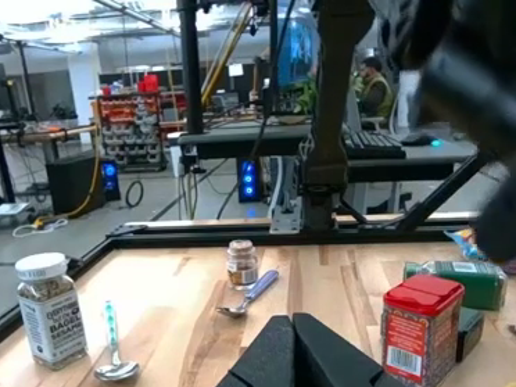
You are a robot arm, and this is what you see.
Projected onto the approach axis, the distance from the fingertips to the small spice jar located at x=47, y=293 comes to 29 centimetres.
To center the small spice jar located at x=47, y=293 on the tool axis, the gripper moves 20 centimetres to the left and 13 centimetres down.
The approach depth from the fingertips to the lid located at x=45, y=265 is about 30 centimetres.
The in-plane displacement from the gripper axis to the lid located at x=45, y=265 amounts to 20 centimetres to the left and 10 centimetres down.
